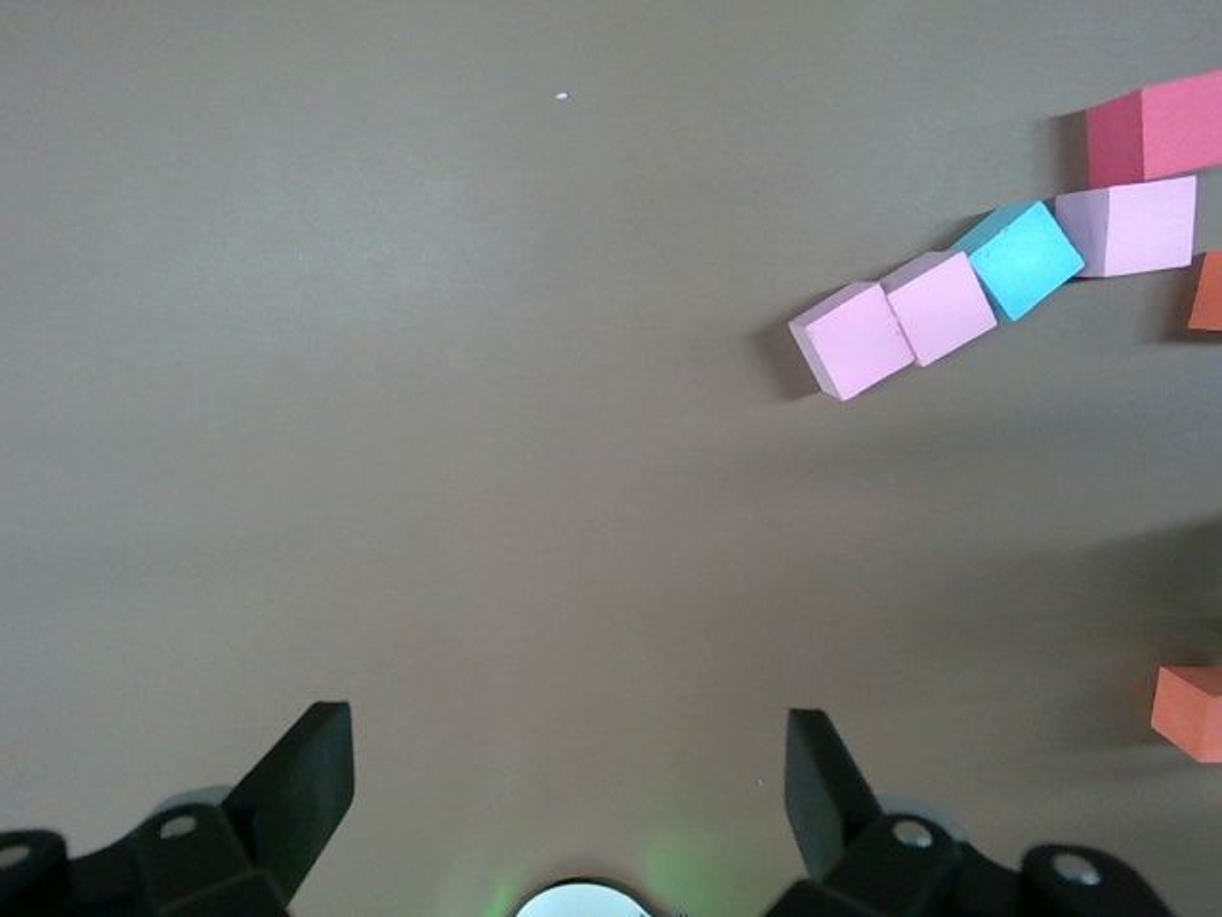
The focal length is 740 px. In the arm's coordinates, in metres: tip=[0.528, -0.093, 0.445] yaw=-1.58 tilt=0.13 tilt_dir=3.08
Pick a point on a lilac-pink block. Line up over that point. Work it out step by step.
Lilac-pink block: pixel (850, 339)
Where the gripper would land: (608, 424)
Error right in the image ~ 0.176 m
Error up in the image ~ 0.070 m
Image right, in the arm's axes = (cos(yaw), sin(yaw)) = (cos(-1.58), sin(-1.58)) = (-0.009, -1.000)
Image up, in the arm's axes = (-sin(yaw), cos(yaw)) = (1.000, -0.009)
Move = error right * image right + error up * image up = 0.176 * (-0.009, -1.000) + 0.070 * (1.000, -0.009) = (0.068, -0.177) m
Goal = tip + move = (0.528, -0.093) + (0.068, -0.177) = (0.596, -0.270) m
Distance to move = sqrt(0.068**2 + (-0.177)**2) = 0.190 m
Lined up to begin with (within 0.02 m)? 0.190 >= 0.02, so no
